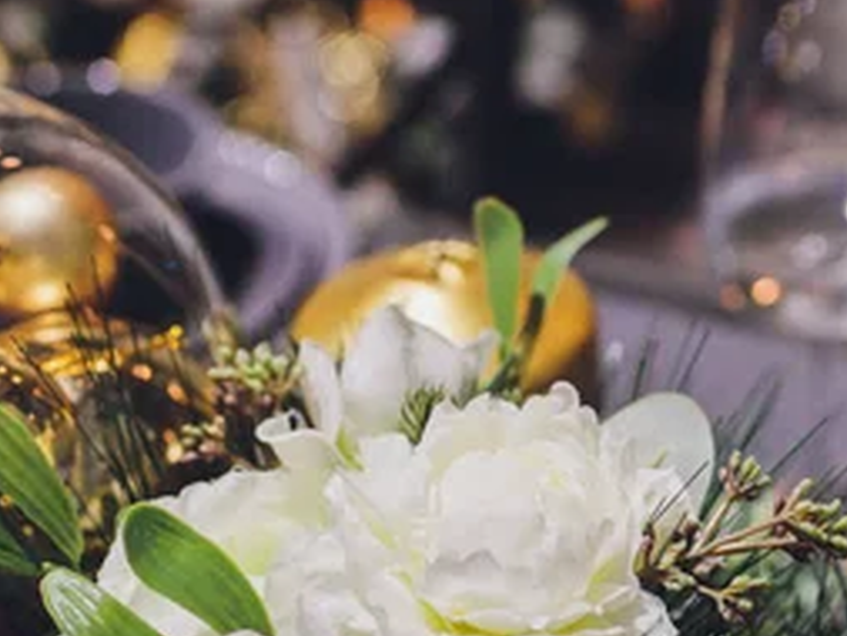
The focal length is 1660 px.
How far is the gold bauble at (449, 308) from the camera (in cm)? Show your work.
Edges: (300, 306), (596, 368)
Real span ≈ 10.7 cm
Apparent span = √((596 − 300)² + (368 − 306)²) = 302 px
Distance = focal length × real span ÷ apparent span = 1660 × 10.7 ÷ 302 = 58.8 cm
